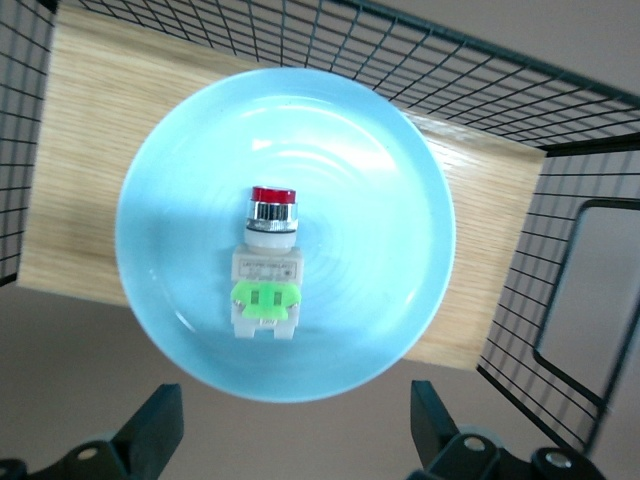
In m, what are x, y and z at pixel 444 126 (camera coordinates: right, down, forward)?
(0.077, -0.075, 0.246)

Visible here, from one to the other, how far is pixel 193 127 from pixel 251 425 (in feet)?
1.146

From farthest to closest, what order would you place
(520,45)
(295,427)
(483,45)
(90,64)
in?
(520,45) > (295,427) > (90,64) > (483,45)

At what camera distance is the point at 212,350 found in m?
0.230

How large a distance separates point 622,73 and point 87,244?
61.8 cm

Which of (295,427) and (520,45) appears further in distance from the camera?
(520,45)

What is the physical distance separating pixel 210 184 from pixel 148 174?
0.107 ft

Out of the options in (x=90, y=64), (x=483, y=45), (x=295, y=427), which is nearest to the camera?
(x=483, y=45)

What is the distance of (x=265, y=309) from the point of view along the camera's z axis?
21.2 centimetres

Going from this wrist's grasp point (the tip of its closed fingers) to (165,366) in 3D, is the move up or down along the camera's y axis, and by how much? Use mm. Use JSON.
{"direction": "down", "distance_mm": 65}

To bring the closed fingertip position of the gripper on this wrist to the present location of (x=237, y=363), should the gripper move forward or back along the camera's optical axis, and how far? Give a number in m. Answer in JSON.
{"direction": "forward", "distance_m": 0.069}

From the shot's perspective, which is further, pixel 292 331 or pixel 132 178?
pixel 292 331

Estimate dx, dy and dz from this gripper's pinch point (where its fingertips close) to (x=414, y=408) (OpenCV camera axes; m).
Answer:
(0.044, -0.002, -0.023)

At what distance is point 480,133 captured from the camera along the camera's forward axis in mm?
250

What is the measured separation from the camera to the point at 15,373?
38.6cm

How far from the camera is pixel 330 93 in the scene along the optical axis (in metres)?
0.213

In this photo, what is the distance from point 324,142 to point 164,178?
0.092m

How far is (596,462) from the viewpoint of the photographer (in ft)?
1.981

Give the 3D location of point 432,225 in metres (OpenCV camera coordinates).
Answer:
(0.068, -0.012, 0.240)

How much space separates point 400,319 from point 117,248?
0.562 ft

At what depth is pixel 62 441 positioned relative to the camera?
15.86 inches

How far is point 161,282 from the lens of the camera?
0.219m

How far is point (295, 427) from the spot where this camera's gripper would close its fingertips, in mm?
312

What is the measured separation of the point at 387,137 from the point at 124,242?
0.516 feet

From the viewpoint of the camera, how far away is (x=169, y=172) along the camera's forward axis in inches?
8.29

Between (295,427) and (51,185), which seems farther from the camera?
(295,427)

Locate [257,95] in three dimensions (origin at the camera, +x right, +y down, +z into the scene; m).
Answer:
(-0.036, -0.081, 0.209)
